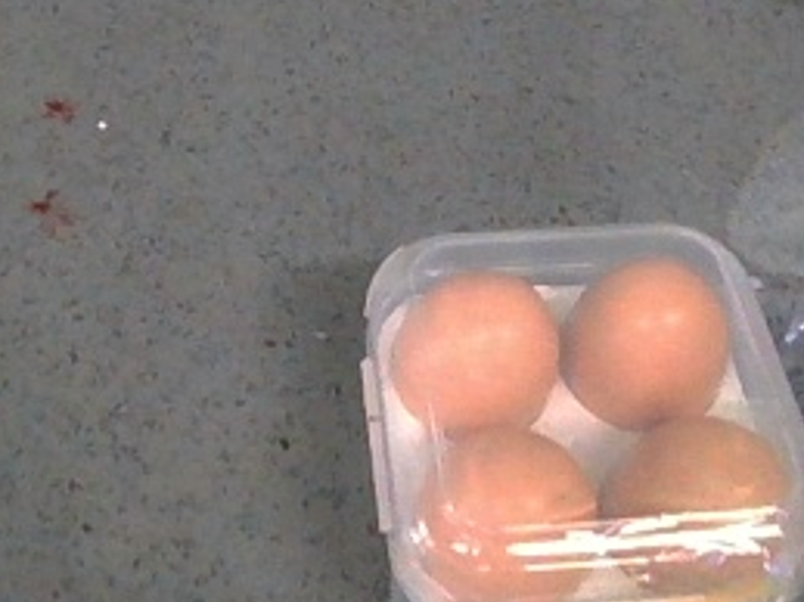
Q: width of the egg located at (650, 327) in centimeters? Just the number.
A: 4.0
Q: For this image, determine the depth of the egg located at (650, 327). (in centimeters) Just the number.
A: 30.6
